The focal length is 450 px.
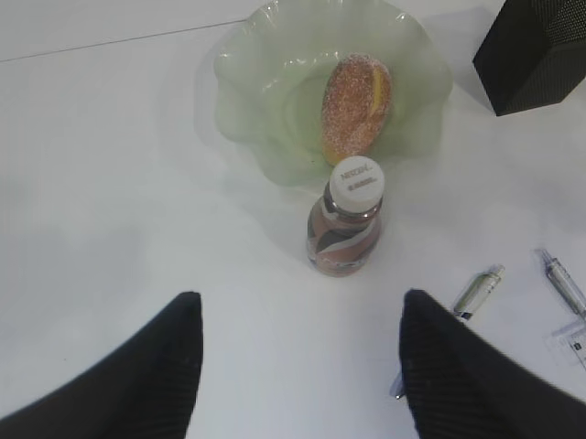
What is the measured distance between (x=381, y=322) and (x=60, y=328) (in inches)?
10.89

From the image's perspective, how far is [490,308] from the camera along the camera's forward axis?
1.298ft

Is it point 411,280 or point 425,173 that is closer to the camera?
point 411,280

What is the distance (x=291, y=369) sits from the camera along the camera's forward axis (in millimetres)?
379

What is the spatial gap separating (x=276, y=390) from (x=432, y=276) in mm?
168

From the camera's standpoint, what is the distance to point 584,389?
0.373m

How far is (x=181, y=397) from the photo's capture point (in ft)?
0.332

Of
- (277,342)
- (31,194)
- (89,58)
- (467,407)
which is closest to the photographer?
(467,407)

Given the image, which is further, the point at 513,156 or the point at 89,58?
the point at 89,58

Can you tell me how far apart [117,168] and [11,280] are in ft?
0.444

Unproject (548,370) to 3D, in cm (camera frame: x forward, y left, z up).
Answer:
(37.8, -21.2, -13.9)

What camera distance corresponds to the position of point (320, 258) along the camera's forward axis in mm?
360

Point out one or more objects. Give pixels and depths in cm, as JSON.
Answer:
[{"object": "white-capped coffee", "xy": [347, 224], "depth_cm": 28.9}, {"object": "sugared bread", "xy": [352, 104], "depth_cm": 39.6}, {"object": "ruffled green plate", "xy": [248, 110], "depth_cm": 43.7}]

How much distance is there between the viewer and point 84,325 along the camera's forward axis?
1.287 feet

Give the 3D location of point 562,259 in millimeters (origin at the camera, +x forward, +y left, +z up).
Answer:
(411, -243, -49)

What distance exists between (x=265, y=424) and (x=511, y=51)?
389mm

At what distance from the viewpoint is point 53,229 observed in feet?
1.386

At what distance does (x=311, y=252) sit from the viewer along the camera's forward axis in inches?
14.57
